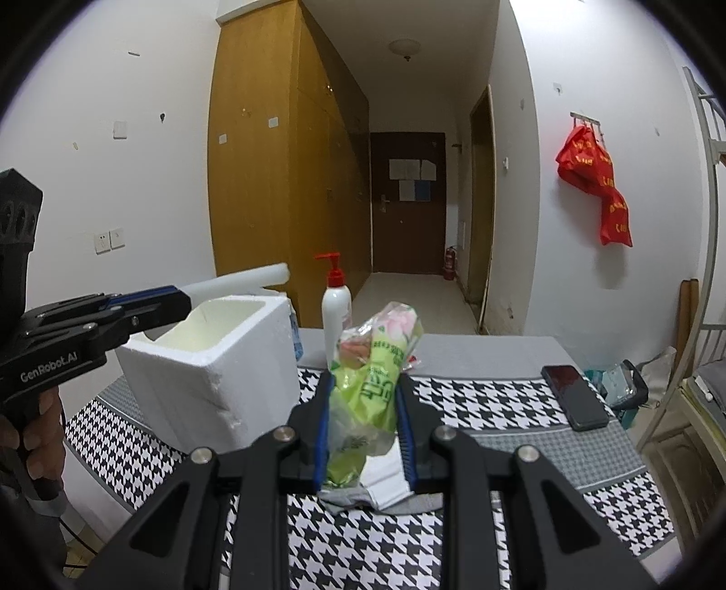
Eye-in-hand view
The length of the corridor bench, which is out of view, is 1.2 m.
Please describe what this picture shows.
The picture shows a gripper holding a crinkled plastic packet above a table with a patterned cloth, on which a white box, a pump bottle and a phone also rest, with a tall cabinet and a hallway leading to a door in the background.

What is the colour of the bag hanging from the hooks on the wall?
The bag hanging on the wall is red.

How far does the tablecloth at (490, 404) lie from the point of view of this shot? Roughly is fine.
around 371 millimetres

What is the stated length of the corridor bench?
The stated length of the corridor bench is 1.2 m.

